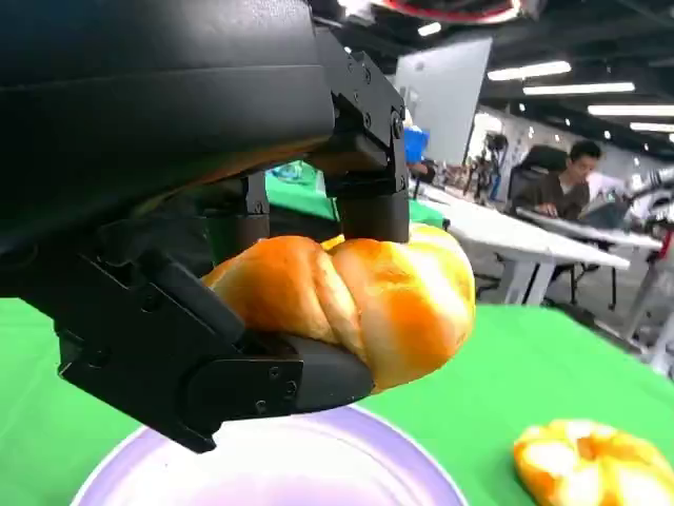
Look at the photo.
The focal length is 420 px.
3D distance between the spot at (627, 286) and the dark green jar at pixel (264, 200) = Not in this picture
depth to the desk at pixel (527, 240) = 1093 mm
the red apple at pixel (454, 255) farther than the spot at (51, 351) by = Can't see any red apple
